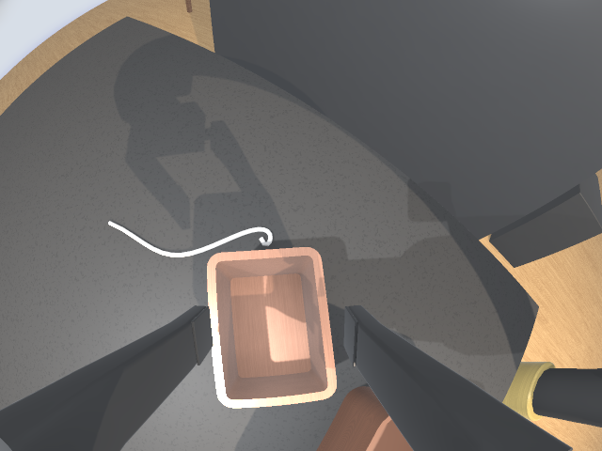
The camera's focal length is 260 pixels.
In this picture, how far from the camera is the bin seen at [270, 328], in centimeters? The depth is 22.4cm.
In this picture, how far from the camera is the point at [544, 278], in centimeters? The depth is 124.0cm.
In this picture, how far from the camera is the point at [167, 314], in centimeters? The depth is 21.8cm.
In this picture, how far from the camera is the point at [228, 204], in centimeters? The depth is 26.5cm.
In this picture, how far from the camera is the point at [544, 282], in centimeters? The depth is 123.0cm.
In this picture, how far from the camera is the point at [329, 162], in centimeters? The depth is 29.8cm.
